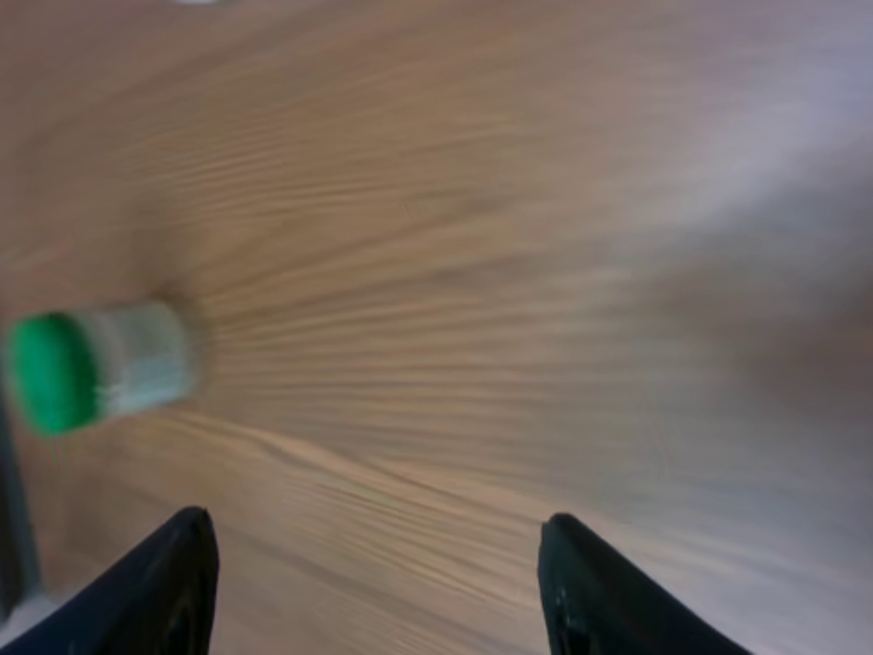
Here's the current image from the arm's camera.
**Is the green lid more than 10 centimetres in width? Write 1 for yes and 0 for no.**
0

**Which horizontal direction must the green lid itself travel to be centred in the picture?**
right

